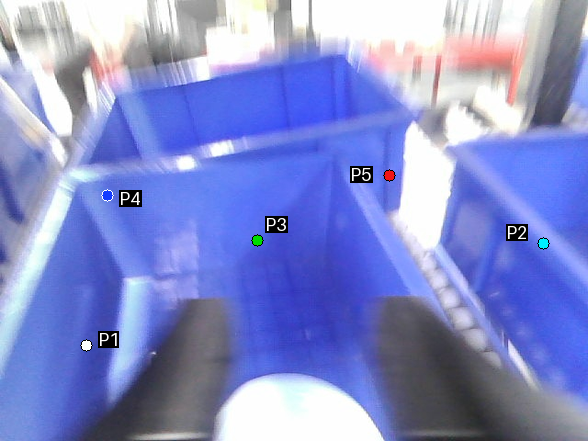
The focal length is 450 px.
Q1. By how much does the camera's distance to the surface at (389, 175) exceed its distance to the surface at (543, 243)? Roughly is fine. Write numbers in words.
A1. nineteen centimetres

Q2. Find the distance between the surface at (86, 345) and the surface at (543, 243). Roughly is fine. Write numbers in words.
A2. fifty centimetres

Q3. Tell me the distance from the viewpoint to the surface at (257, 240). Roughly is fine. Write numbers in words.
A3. sixty-two centimetres

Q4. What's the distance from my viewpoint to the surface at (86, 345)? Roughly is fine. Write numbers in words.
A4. fifty-two centimetres

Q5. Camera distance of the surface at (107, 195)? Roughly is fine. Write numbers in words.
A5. fifty-six centimetres

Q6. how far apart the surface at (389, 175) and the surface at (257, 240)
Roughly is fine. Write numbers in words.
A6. twenty-one centimetres

